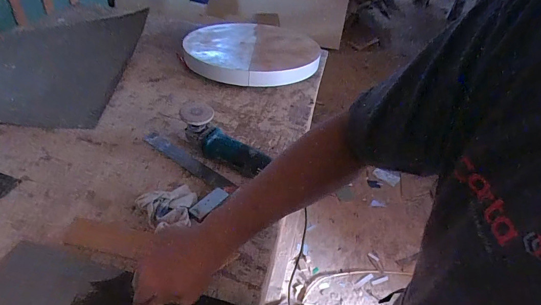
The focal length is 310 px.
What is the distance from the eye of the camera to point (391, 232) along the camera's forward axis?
1626 millimetres

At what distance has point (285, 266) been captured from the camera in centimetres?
137.2

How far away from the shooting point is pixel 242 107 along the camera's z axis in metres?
0.919

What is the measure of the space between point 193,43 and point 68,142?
0.514 meters

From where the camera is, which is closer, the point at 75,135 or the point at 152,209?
the point at 152,209

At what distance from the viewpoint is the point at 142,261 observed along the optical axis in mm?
531

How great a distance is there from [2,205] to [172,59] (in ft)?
1.885

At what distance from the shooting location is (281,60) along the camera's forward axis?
1.054 metres

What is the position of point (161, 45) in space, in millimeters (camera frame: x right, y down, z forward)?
(-339, -333, 959)

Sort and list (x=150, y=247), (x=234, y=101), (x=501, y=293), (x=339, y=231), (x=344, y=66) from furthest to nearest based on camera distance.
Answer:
(x=339, y=231)
(x=344, y=66)
(x=234, y=101)
(x=150, y=247)
(x=501, y=293)

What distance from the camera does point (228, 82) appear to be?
3.082 feet

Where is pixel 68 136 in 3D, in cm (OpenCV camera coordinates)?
(-50.6, -3.9, 76.8)

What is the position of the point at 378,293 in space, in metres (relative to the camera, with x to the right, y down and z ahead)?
(0.477, 0.624, 1.356)

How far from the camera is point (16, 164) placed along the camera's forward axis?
2.231ft

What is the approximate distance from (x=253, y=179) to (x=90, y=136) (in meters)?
0.439

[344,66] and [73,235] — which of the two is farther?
[344,66]

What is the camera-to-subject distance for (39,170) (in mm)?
678

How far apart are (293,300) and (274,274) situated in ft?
0.423

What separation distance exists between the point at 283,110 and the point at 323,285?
2.806ft

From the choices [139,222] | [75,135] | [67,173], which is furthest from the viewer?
[75,135]

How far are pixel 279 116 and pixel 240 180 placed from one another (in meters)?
0.282

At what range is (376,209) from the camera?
69.03 inches

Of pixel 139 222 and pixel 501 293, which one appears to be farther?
pixel 139 222
